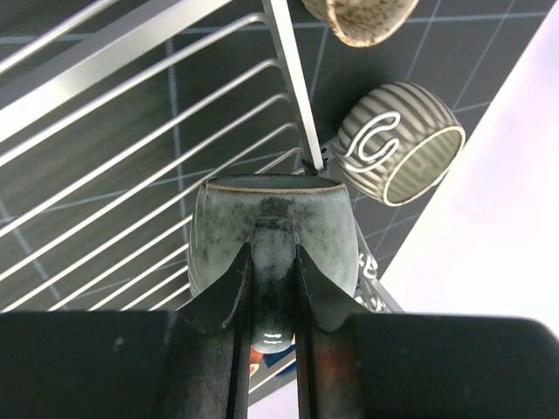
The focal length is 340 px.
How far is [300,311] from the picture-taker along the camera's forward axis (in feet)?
0.26

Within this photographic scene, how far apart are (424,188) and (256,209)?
0.24 m

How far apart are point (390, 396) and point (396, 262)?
716mm

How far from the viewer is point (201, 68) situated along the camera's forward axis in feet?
0.68

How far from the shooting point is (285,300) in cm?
11.6

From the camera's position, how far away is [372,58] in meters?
0.28

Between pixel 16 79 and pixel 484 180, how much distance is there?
53.9cm

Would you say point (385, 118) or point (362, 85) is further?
point (362, 85)

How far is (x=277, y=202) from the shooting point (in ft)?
0.48

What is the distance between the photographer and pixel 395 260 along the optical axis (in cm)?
70.6

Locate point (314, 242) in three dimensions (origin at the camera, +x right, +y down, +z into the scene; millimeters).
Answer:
(15, 13, 149)

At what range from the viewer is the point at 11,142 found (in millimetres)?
182

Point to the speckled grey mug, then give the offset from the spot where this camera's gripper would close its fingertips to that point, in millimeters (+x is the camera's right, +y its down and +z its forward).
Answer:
[331, 236], offset (26, -7, 5)

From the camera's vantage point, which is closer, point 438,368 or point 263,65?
point 438,368

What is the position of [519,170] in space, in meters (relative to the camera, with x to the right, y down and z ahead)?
(0.318, -0.054, 0.452)

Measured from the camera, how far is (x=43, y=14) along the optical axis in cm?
15.2

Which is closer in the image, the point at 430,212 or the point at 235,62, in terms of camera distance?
the point at 235,62

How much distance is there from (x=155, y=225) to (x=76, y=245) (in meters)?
0.06
